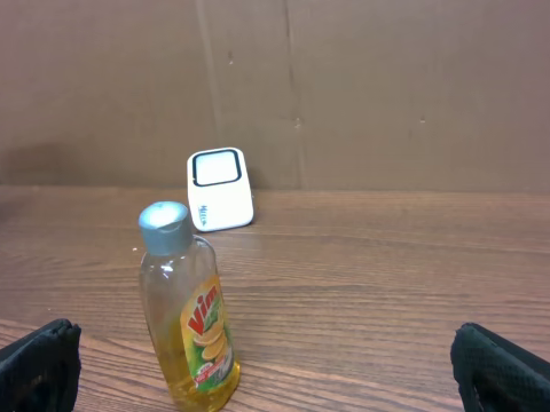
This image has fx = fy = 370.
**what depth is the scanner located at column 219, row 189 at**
It's about 53.4 centimeters away.

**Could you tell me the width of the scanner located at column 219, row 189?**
Best guess: 9.0 centimeters.

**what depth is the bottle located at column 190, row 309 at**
Roughly 24.3 centimeters.

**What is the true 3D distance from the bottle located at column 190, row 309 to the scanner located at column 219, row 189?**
Somewhere around 30.6 centimeters.

